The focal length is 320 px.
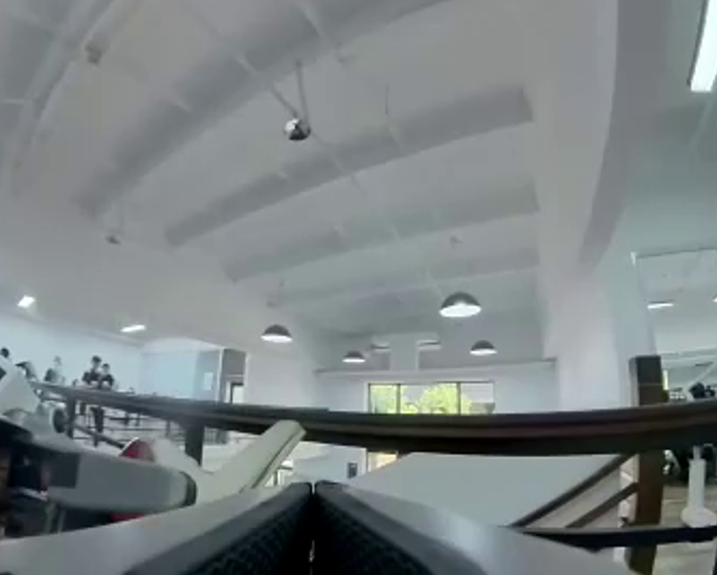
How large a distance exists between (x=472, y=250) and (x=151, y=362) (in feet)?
18.27

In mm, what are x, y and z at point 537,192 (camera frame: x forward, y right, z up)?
(4068, 2376, 1269)

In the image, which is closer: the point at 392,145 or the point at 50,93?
the point at 50,93

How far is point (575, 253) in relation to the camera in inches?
104.06

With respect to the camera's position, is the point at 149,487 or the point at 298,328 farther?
the point at 298,328

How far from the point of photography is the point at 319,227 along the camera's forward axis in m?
4.73

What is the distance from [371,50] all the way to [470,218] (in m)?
2.66

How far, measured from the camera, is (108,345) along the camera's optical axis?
4.28 meters

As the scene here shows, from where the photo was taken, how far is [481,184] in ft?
13.07

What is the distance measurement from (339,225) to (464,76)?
256.2cm

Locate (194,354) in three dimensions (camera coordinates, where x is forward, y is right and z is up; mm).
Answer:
(5083, -2815, -1136)

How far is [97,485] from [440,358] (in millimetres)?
6793

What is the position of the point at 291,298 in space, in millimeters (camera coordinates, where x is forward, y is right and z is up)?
(6000, -1250, -197)

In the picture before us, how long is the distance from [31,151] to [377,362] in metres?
6.51

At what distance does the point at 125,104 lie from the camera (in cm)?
246.3

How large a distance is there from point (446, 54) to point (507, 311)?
529.1cm

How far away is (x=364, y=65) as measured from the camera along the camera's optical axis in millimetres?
2591

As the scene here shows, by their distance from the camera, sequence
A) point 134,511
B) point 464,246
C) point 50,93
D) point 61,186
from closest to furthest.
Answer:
point 134,511
point 50,93
point 61,186
point 464,246

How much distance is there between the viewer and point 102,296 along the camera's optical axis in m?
4.05

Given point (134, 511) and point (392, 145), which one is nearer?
point (134, 511)

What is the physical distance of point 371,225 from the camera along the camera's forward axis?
4.69 m

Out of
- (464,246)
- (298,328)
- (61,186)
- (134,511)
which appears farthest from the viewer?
(298,328)

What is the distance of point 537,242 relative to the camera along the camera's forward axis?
192.36 inches
